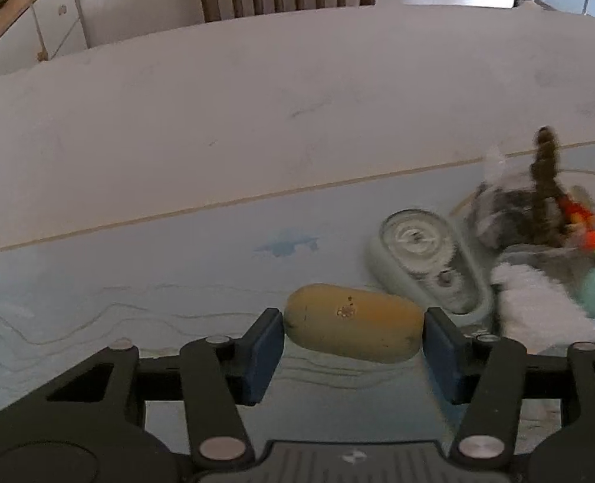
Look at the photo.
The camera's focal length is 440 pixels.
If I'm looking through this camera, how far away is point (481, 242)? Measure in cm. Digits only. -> 22.3
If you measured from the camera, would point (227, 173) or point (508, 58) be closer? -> point (227, 173)
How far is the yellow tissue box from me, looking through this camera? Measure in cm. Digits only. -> Not in view
